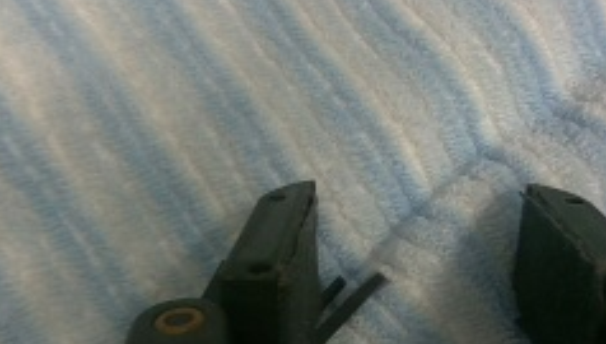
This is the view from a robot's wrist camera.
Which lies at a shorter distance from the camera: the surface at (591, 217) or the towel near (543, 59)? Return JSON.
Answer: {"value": "surface at (591, 217)"}
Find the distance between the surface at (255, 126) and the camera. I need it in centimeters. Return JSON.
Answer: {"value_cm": 11.5}
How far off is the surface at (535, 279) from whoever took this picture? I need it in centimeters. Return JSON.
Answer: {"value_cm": 8.9}
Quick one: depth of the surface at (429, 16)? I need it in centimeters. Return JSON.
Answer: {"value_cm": 12.0}
